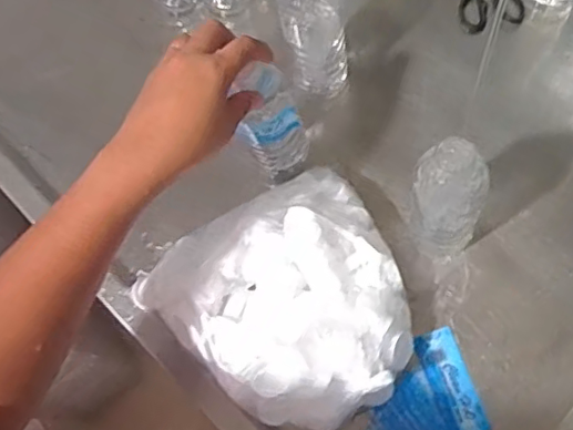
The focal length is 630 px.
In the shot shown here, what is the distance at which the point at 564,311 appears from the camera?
1.811 feet

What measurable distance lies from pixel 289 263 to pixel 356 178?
137 mm

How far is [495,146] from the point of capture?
0.62 metres

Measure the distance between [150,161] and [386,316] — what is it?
0.23 meters

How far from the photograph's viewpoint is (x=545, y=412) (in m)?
0.52

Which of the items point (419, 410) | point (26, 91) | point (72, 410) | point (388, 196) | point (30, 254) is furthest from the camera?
point (72, 410)

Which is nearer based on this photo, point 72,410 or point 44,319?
point 44,319

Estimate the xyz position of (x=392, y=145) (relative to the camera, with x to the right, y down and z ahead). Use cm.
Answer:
(11.1, -7.2, 65.4)

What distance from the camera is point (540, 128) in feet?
2.12

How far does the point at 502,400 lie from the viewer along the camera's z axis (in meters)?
0.53

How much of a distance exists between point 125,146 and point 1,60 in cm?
43.2

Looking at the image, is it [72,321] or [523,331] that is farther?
[523,331]

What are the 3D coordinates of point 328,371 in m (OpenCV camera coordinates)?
(0.033, 0.123, 0.493)

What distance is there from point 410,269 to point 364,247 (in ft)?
0.23

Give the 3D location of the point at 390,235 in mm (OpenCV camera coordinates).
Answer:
(99, 19, 594)

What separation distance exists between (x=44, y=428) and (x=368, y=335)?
3.347ft

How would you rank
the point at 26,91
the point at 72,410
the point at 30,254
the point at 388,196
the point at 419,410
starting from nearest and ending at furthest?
the point at 30,254 < the point at 419,410 < the point at 388,196 < the point at 26,91 < the point at 72,410

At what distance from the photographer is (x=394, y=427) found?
20.83 inches

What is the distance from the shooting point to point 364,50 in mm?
694

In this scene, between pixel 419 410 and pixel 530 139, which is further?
pixel 530 139

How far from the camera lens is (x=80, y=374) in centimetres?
123.8

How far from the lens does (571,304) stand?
554mm

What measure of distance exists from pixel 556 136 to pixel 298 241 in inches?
12.20
